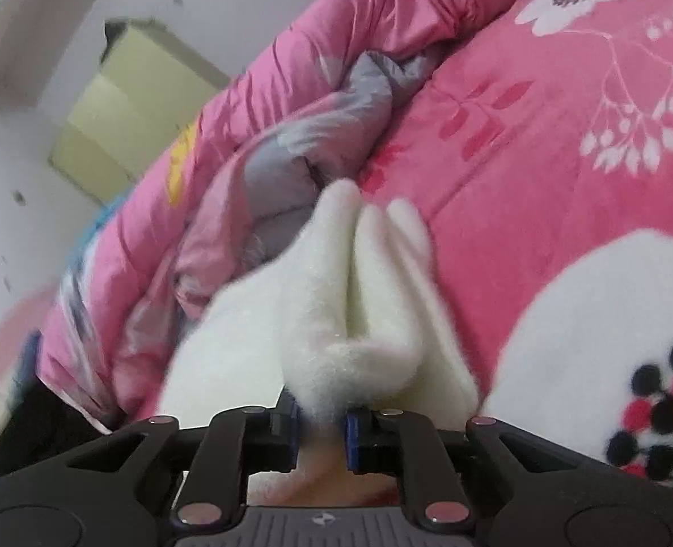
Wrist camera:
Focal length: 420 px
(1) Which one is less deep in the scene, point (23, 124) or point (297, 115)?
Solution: Point (297, 115)
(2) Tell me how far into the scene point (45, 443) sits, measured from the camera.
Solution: Approximately 0.576 m
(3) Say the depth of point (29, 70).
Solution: Approximately 2.205 m
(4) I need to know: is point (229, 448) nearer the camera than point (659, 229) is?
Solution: Yes
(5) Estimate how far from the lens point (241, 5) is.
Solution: Approximately 2.151 m
